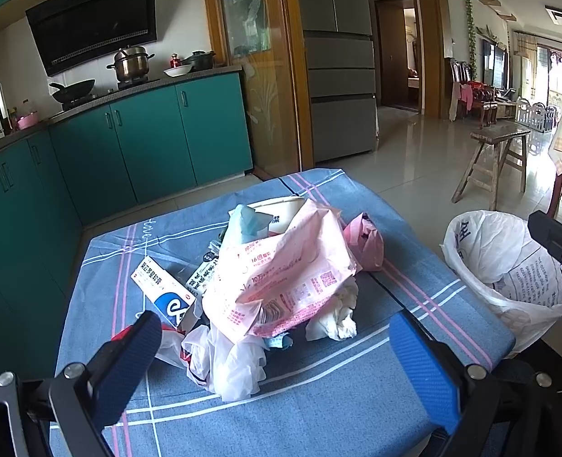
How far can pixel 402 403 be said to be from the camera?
0.638 ft

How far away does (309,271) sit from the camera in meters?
0.24

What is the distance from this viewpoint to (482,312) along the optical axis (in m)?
0.26

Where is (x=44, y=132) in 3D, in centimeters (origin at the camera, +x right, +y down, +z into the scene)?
(-132.6, -55.5, 107.5)

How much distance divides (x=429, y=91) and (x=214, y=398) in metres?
4.66

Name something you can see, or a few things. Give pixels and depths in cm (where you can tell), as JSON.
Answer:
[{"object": "clear plastic bag", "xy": [231, 361]}, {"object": "bin", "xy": [499, 270], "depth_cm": 45.7}, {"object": "crumpled white tissue", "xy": [336, 320], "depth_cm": 24.3}, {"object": "big pink wrapper", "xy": [286, 279], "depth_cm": 23.5}, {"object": "blue striped tablecloth", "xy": [286, 420], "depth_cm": 19.7}, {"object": "white-and-blue box", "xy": [163, 290], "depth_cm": 30.6}]

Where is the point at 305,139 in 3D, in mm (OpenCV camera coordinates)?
(140, -508, 1539)

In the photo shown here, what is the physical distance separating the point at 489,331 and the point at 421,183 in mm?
1666

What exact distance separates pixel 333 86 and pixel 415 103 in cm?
350.2

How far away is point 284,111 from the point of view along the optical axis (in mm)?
1373

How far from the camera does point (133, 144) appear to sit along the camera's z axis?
1499 mm

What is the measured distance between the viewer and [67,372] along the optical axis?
0.185 feet

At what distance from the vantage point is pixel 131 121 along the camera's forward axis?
1.43m

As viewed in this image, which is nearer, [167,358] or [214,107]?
[167,358]

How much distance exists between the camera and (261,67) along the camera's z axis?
1.42m

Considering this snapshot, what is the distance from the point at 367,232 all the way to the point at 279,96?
4.130 ft

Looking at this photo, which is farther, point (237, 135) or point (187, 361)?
point (237, 135)

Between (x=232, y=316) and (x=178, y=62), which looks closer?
(x=232, y=316)
